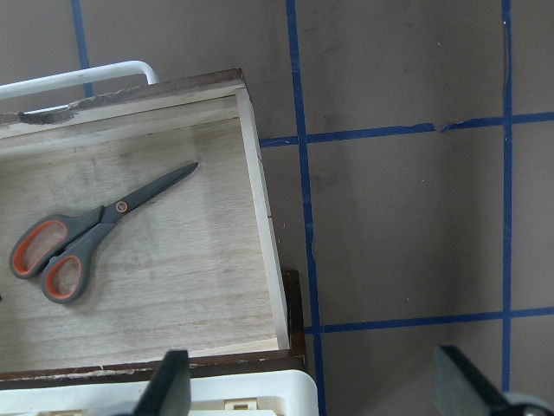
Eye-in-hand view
my fingertips and the handle at (x=64, y=281): how far apart, in centimetres? Just the number. -> 30.4
